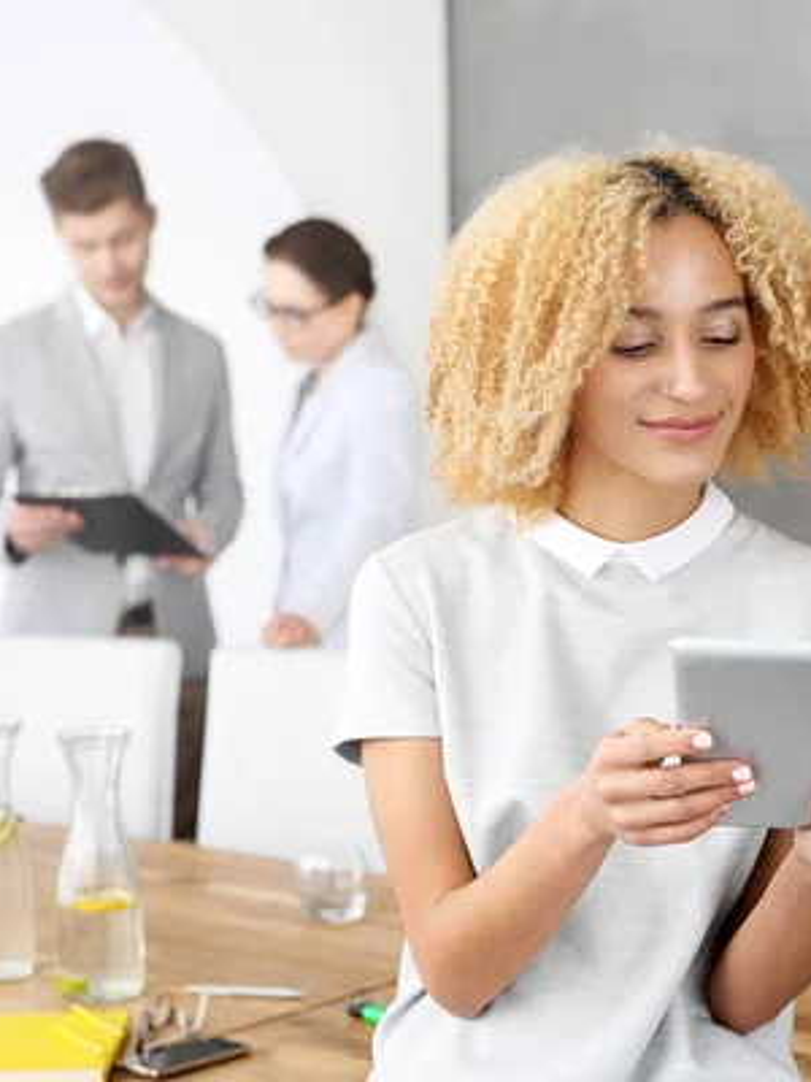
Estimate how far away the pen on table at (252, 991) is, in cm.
226.4
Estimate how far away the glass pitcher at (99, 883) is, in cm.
225.4
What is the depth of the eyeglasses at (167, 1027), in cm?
212.5
